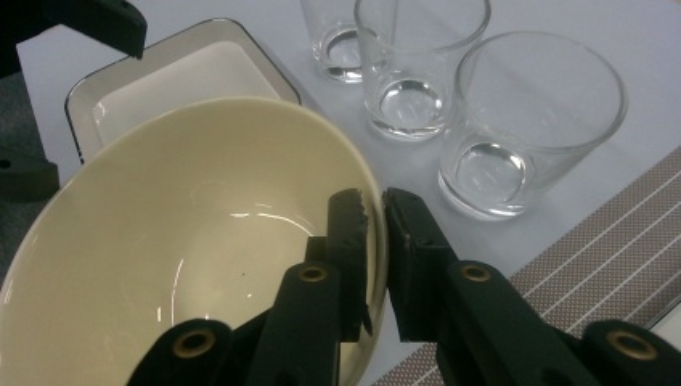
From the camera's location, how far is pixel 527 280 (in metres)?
0.199

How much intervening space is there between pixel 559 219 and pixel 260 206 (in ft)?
0.592

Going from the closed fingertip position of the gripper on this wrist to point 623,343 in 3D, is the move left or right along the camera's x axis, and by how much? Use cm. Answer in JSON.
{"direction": "right", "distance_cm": 3.4}

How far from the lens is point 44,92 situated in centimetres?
30.7

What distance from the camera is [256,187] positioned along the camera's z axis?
0.162 m

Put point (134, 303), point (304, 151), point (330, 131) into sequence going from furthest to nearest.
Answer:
point (134, 303)
point (304, 151)
point (330, 131)

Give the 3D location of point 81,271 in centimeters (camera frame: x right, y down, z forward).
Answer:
(-9.0, 2.7, 12.1)

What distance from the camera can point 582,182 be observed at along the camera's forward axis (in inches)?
8.86

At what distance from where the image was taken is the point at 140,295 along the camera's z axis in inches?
5.88

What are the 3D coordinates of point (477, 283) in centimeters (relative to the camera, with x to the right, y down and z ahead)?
(2.6, 1.7, 6.7)

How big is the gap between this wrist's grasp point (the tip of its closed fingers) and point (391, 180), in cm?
12.9

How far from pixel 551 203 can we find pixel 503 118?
0.063m

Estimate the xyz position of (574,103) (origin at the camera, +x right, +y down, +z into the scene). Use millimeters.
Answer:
(118, -45, 175)

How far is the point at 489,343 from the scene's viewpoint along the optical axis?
0.052 metres

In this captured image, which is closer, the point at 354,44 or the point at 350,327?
the point at 350,327

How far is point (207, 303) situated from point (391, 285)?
107mm

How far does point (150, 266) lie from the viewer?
0.156 m

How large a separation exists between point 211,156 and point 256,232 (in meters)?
0.044

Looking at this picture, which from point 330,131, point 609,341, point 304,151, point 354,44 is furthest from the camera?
point 354,44

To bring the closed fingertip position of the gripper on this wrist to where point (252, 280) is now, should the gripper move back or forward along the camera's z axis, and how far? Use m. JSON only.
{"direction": "forward", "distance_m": 0.050}

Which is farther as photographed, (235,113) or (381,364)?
(381,364)

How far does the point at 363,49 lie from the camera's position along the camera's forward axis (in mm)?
196

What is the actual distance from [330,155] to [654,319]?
0.661ft

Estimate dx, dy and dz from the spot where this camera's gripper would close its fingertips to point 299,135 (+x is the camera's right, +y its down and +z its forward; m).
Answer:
(-0.022, -0.026, 0.004)

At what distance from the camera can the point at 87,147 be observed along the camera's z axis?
25.3 cm

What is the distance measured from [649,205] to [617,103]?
105 millimetres
